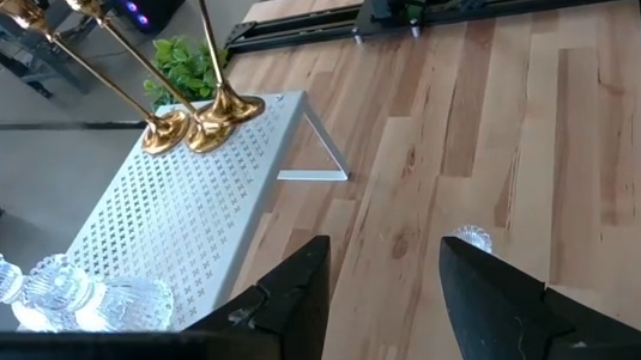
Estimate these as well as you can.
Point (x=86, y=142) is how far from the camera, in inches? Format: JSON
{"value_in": 114.5}
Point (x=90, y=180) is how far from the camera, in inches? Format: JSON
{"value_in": 102.1}
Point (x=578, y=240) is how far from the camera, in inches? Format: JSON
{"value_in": 14.4}
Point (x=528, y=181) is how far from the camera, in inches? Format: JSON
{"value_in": 16.7}
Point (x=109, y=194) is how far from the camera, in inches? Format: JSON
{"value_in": 18.4}
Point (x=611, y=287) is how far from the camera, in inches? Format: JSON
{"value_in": 13.1}
